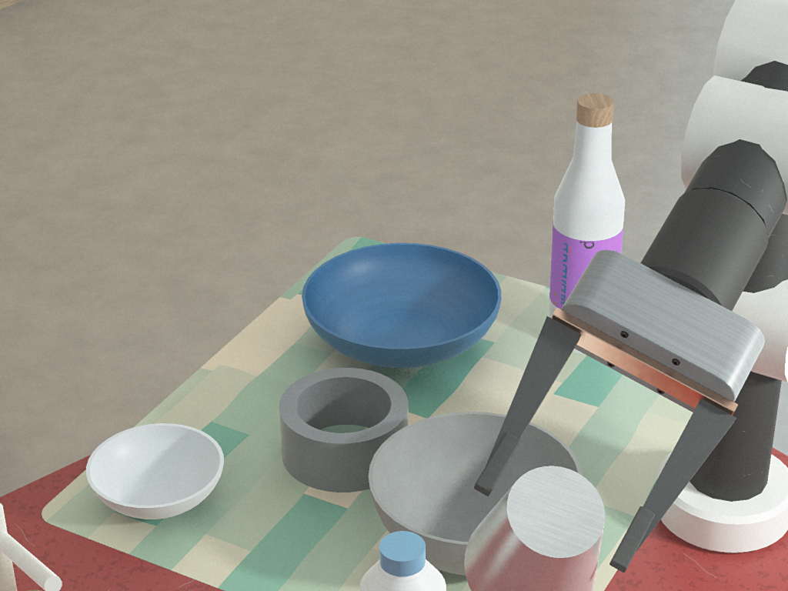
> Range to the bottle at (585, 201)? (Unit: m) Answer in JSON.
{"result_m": 1.41}
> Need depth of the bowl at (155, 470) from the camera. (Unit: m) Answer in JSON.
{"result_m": 1.34}
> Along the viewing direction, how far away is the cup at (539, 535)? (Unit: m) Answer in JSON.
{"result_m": 0.90}
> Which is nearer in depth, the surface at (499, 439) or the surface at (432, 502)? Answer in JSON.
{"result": "surface at (499, 439)"}
